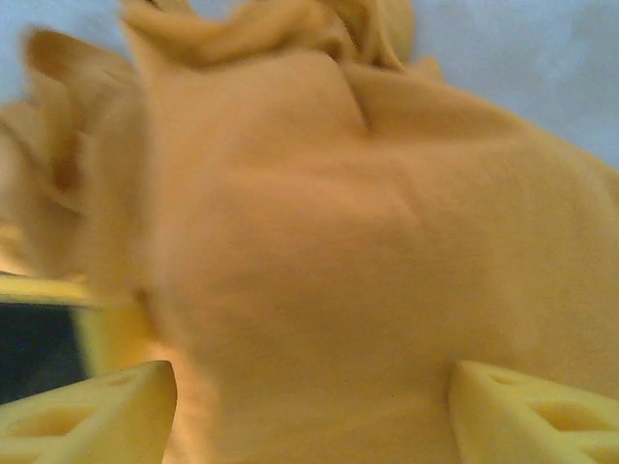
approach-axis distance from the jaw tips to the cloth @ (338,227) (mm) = 16
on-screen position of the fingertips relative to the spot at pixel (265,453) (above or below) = above
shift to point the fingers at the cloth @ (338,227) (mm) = right 7 and up 34
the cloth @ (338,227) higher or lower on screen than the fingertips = higher
